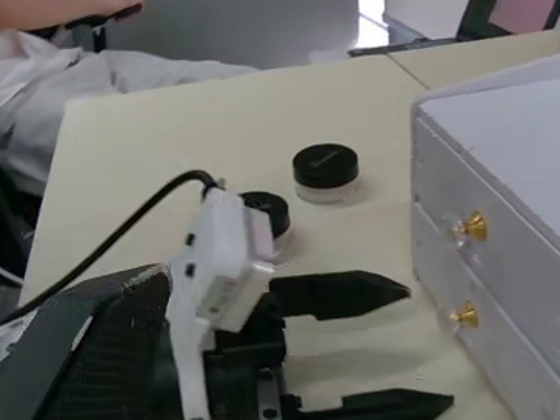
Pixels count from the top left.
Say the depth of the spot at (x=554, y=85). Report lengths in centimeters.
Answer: Around 33.1 cm.
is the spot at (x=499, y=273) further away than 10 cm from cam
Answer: yes
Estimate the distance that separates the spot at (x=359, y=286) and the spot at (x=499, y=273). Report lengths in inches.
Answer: Somewhere around 3.1 in.
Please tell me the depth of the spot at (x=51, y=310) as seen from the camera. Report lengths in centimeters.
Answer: The depth is 7.7 cm.
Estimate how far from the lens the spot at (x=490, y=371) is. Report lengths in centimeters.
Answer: 29.7 cm from the camera.
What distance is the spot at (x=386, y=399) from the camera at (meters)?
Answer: The spot at (x=386, y=399) sits about 0.279 m away.
